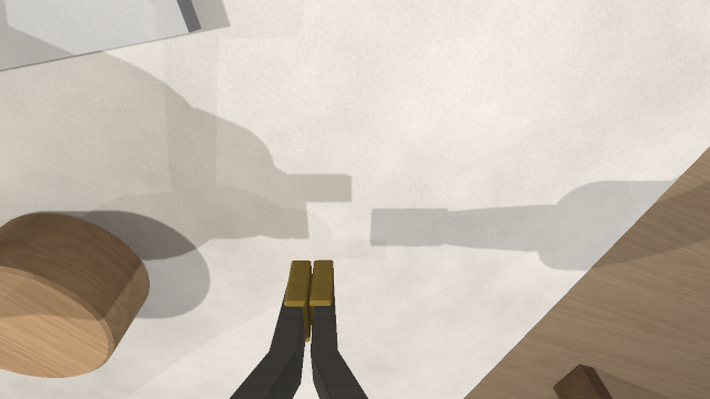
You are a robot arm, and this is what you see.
### What side-to-side motion aligns the claw with pixel column 514, row 21?
Options: left 5.7 cm | right 5.7 cm
right 5.7 cm

### How far apart sideways are the gripper tips and the cylinder @ column 64, row 295, and in what direction?
Options: right 7.7 cm | left 7.7 cm
left 7.7 cm

### you're the gripper. is pixel column 204, row 64 less than 10 cm from your fingertips?
Options: No | Yes
Yes

### What about pixel column 194, row 14, within 20 cm of the jaw tips?
Options: Yes | No
Yes

